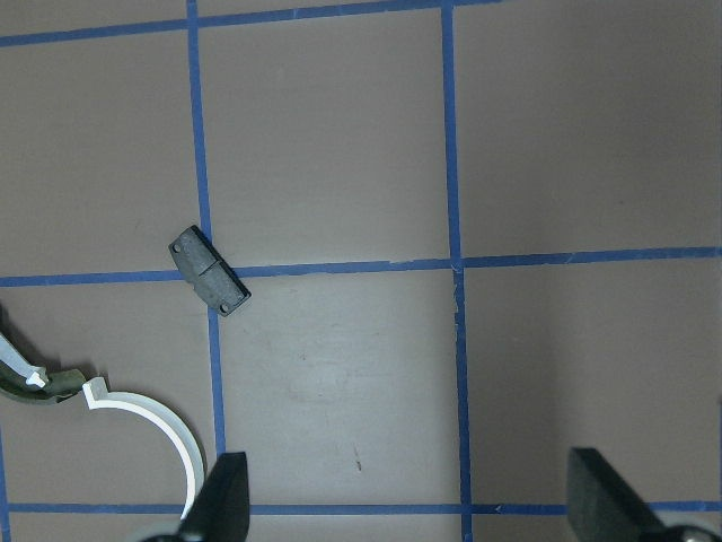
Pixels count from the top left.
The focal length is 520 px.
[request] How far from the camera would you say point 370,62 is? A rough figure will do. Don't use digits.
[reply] Forty-nine centimetres
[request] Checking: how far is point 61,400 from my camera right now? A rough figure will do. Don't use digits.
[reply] Fifty-one centimetres
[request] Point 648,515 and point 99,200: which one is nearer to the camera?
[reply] Point 648,515
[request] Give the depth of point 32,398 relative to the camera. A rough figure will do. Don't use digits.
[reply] Fifty-one centimetres
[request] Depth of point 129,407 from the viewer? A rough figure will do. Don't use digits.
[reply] Fifty centimetres
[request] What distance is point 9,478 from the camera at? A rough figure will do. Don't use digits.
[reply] Fifty-four centimetres
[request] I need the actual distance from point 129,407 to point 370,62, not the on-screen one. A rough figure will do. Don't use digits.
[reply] Forty centimetres
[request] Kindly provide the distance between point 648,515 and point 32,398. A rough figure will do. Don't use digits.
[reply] Fifty-five centimetres
